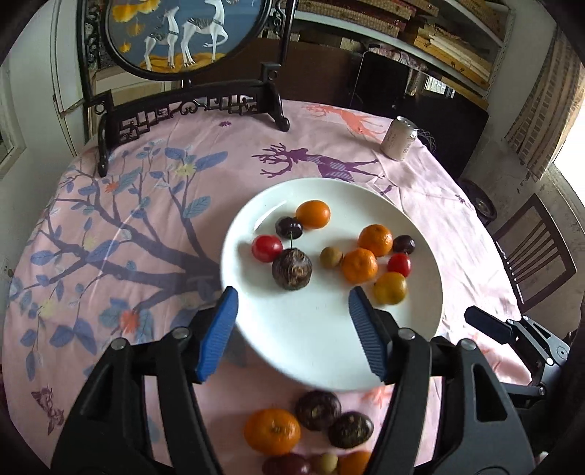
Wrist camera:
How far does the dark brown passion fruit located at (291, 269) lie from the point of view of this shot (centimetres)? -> 20.4cm.
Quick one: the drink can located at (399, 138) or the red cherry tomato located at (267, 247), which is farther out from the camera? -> The drink can.
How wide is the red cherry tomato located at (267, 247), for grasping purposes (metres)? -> 0.031m.
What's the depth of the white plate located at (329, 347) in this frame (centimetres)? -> 19.3cm.
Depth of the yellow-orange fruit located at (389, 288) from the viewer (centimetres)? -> 21.2cm.
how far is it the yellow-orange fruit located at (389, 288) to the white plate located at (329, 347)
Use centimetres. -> 8.6cm.
